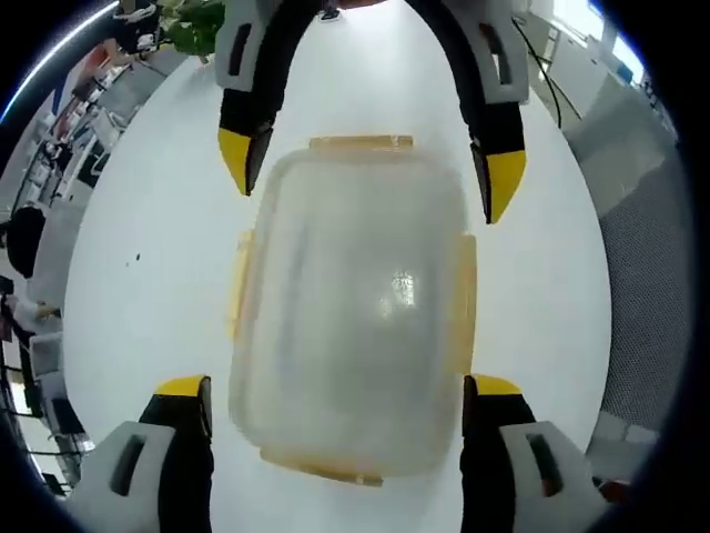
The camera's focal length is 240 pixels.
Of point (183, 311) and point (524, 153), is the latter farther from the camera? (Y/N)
N
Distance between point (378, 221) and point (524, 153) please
4.8 in
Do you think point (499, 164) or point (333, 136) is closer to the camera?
point (499, 164)
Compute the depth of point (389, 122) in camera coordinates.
8.2 in
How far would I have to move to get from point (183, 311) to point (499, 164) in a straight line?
11.0 in
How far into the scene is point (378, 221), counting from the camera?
7.2 in
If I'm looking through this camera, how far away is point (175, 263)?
8.4 in
